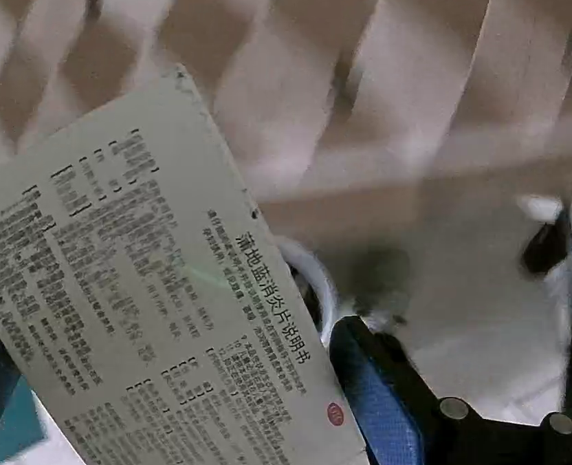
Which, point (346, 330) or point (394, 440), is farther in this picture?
point (346, 330)

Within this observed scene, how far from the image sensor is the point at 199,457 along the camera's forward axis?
0.309ft

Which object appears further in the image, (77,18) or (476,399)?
(476,399)

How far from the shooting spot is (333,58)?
6.79 inches

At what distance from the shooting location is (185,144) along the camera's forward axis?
0.088 m

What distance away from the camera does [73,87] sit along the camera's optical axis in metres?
0.192

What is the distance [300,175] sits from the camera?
0.183 meters

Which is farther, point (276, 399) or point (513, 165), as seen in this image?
point (513, 165)

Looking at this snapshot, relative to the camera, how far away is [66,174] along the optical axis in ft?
0.267

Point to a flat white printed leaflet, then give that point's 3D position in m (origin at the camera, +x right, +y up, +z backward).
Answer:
(154, 315), at (-0.028, -0.018, -0.089)

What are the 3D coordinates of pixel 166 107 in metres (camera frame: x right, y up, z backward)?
(-0.025, 0.027, -0.087)

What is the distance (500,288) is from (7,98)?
957 millimetres

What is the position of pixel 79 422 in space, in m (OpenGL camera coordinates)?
(-0.046, -0.046, -0.086)

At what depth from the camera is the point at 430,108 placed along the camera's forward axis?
168 mm

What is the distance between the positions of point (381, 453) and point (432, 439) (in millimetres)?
19

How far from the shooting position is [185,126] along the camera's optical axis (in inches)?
3.46

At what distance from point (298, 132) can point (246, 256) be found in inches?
3.80

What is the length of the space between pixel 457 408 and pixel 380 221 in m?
0.139
